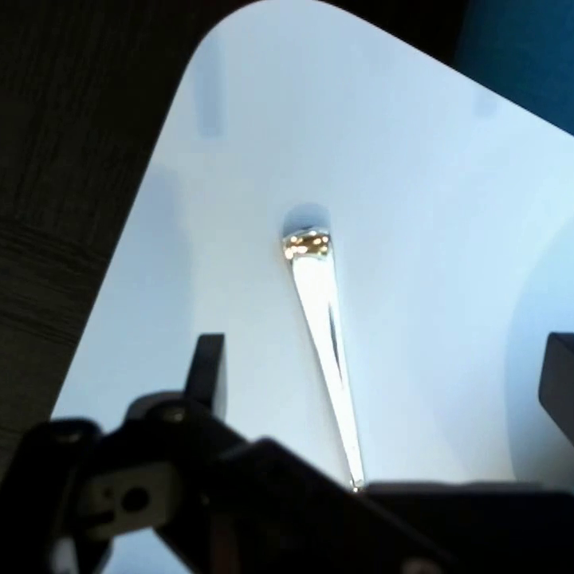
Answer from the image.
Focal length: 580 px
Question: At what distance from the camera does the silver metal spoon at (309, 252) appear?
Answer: approximately 211mm

